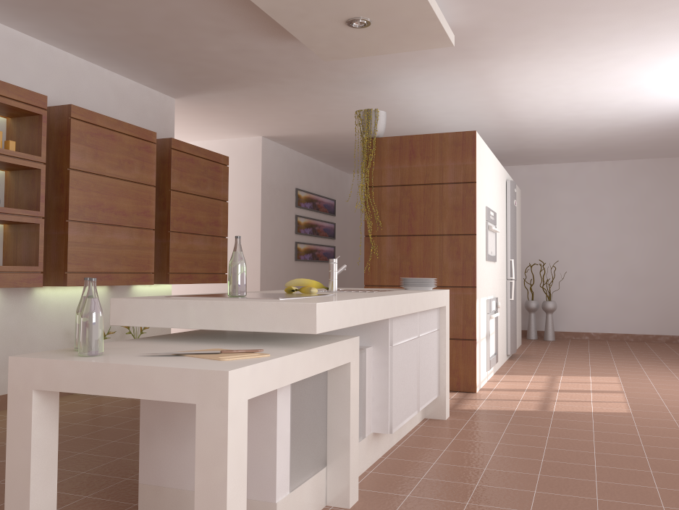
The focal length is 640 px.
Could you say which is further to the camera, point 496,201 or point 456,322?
point 496,201

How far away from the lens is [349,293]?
3182 millimetres

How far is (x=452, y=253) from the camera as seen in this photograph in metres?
4.94

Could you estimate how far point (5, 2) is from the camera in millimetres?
3836

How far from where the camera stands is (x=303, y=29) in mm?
3845

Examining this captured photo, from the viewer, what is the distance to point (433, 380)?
3797mm

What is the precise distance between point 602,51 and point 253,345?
144 inches

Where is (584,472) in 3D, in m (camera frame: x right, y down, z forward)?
(1.11, 0.99, 2.91)

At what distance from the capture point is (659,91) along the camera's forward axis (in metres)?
5.55

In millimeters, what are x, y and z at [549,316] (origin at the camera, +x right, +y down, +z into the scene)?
(2875, 838, 8785)

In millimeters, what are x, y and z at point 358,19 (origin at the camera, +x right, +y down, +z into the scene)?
(110, -1350, 3664)

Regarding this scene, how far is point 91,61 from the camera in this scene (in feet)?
16.1

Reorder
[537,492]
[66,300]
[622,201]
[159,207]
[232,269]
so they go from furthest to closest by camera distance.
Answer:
[622,201] → [159,207] → [66,300] → [537,492] → [232,269]

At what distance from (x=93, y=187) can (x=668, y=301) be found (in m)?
7.49

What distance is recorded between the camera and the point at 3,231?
4098 millimetres

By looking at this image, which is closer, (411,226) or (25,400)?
(25,400)

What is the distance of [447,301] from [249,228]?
3.96 m

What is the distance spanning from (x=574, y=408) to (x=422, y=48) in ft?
8.50

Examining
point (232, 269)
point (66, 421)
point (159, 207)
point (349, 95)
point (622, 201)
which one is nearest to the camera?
point (232, 269)

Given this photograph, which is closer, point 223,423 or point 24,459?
point 223,423

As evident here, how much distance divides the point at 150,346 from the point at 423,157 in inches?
132

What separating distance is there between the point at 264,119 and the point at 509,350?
3517mm

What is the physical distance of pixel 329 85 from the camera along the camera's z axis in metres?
5.47
